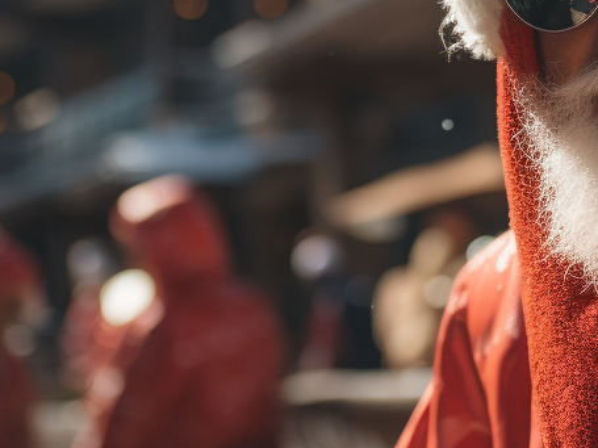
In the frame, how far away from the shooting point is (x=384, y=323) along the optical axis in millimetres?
9090

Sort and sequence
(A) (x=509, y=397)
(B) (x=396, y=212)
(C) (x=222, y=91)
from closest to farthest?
1. (A) (x=509, y=397)
2. (B) (x=396, y=212)
3. (C) (x=222, y=91)

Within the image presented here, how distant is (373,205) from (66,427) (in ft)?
10.1

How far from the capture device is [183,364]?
4752mm

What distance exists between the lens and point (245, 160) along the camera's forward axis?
53.1 feet

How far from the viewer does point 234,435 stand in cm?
487

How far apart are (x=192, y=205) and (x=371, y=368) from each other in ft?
12.7

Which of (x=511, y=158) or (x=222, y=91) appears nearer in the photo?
(x=511, y=158)

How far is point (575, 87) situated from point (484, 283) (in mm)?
339

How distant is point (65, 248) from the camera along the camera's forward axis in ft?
77.9

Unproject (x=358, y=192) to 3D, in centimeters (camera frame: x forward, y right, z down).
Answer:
(1116, 59, -30)

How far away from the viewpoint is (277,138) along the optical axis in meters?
15.5

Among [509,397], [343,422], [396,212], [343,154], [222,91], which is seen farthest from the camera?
[222,91]

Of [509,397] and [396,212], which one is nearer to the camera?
[509,397]

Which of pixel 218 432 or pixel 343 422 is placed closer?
pixel 218 432

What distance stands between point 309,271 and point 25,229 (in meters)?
15.4

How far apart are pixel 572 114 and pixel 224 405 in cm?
348

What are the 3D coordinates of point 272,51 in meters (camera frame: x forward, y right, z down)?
(11.45, -0.23, -1.69)

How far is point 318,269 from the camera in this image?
9726mm

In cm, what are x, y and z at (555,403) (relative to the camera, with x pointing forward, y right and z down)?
(136, 31, 22)

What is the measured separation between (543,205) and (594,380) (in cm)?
28

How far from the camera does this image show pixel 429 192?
8.62m

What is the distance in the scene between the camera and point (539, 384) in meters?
1.41
